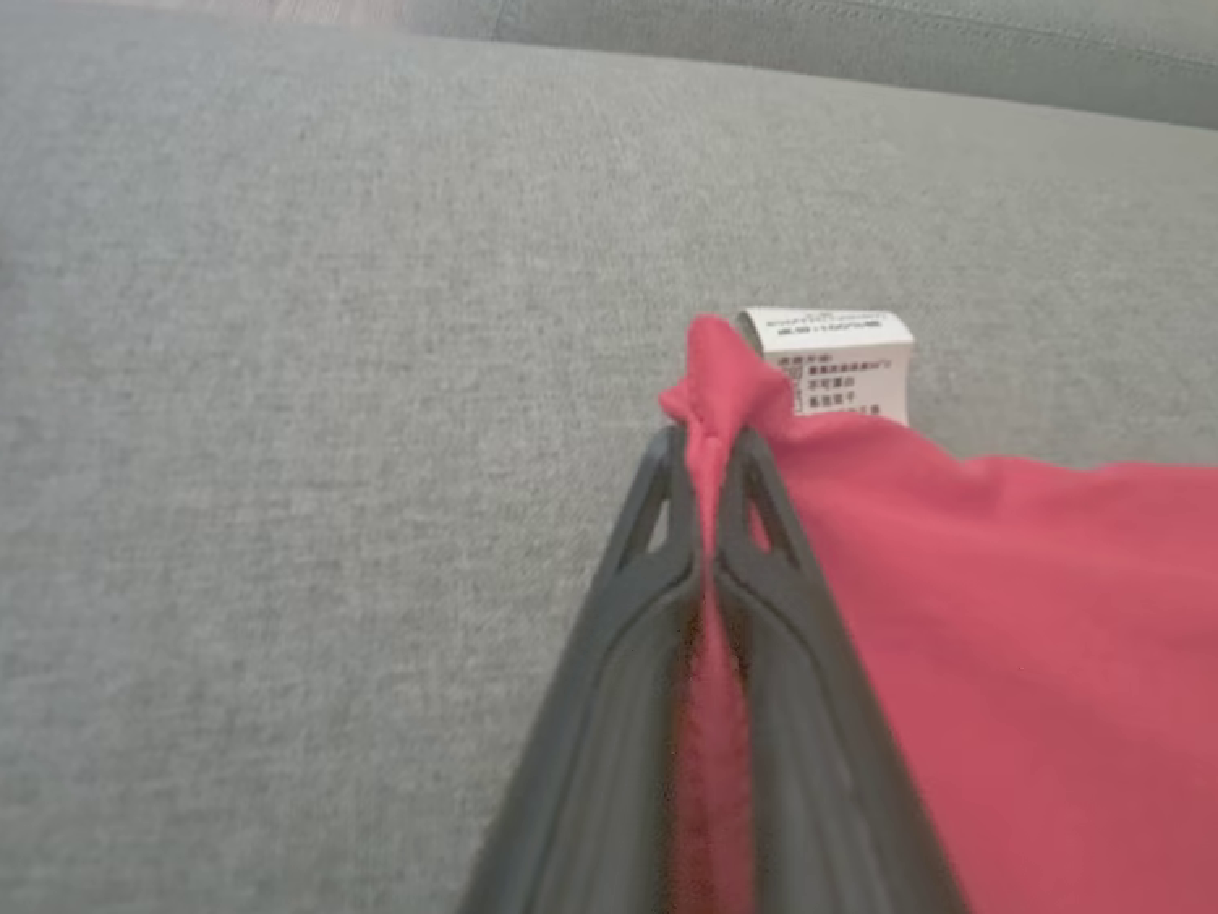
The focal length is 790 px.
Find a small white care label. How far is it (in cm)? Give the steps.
Pixel: (836, 360)
Endpoints: (821, 411), (827, 309)
Size in pixels = sqrt((827 - 821)**2 + (411 - 309)**2) = 102 px
Actual size ~ 1.9 cm
Distance = focal length * actual size / size in pixels = 790 * 1.9 / 102 = 14.7 cm
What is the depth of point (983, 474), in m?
0.137
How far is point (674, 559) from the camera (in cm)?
8.1
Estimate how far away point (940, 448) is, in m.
0.146
